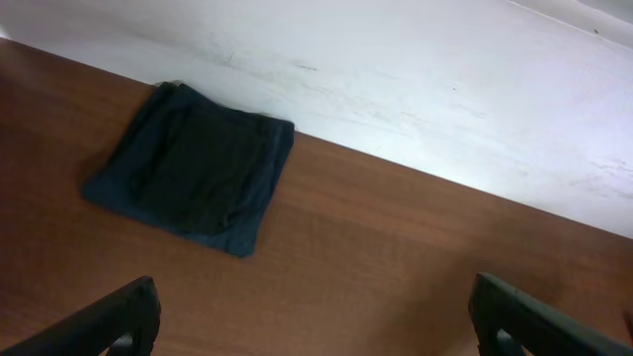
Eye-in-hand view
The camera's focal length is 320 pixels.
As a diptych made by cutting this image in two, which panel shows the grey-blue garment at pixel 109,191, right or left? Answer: left
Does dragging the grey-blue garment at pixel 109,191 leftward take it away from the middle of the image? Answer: yes
